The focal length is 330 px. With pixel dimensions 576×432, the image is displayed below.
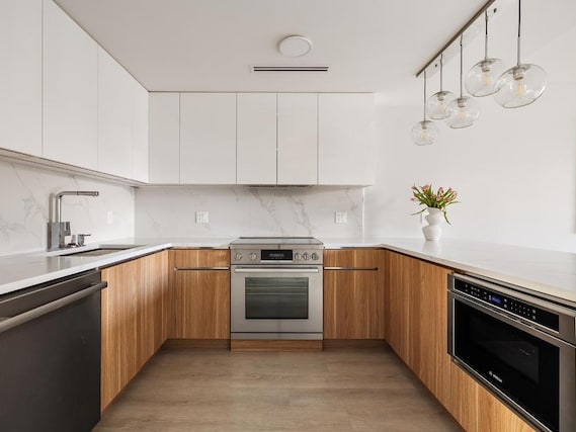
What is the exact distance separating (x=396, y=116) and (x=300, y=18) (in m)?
1.80

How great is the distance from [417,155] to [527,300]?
238cm

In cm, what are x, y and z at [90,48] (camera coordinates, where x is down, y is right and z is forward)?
(-101, -119, 194)

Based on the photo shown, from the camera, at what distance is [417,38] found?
2064mm

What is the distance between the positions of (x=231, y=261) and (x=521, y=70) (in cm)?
211

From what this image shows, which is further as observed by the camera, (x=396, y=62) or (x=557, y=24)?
(x=396, y=62)

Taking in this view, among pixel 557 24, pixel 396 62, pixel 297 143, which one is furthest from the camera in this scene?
pixel 297 143

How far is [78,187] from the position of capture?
232cm

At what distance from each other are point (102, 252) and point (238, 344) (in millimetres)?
1241

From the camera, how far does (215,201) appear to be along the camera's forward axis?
3222 millimetres

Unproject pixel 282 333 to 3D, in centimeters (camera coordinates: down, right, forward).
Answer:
(93, -4, 262)

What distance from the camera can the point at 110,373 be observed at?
1675mm

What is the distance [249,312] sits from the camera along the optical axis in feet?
8.61

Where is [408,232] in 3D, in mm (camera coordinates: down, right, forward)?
(161, 1188, 3315)

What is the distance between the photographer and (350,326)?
2.67 meters

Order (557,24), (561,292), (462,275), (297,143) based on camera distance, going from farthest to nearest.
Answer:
(297,143) > (557,24) > (462,275) > (561,292)

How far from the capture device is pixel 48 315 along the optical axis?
1214 millimetres

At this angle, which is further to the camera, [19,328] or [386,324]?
[386,324]

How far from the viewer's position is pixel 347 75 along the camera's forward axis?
2.58 metres

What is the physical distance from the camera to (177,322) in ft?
8.52

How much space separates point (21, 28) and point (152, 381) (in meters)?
2.05

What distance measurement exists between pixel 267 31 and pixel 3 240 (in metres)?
1.85

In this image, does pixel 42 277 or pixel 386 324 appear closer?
pixel 42 277
